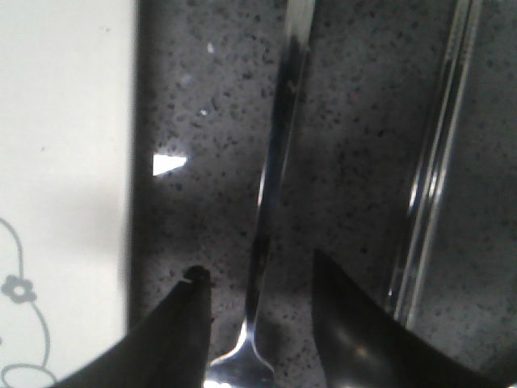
Distance of the fork at pixel (241, 368) from the gripper fingertips?
51 mm.
